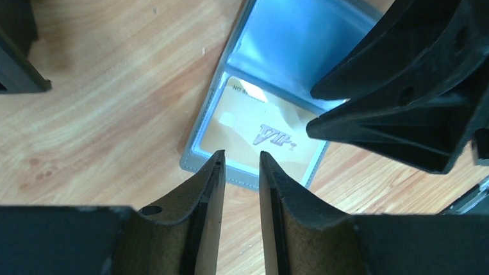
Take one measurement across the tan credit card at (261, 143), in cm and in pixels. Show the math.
Real size ≈ 5.6 cm
Edge pixels: (250, 170), (281, 99)
Size in pixels = √((281 - 250)² + (170 - 99)²) = 77 px
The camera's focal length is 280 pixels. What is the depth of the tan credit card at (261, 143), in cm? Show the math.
Distance from the camera = focal length · real size / size in pixels = 280 · 5.6 / 77 = 20.4 cm
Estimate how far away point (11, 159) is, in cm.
17.1
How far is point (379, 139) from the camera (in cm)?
16.2
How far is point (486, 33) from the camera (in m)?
0.077
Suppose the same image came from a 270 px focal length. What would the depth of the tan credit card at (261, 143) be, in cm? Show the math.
Distance from the camera = focal length · real size / size in pixels = 270 · 5.6 / 77 = 19.6 cm
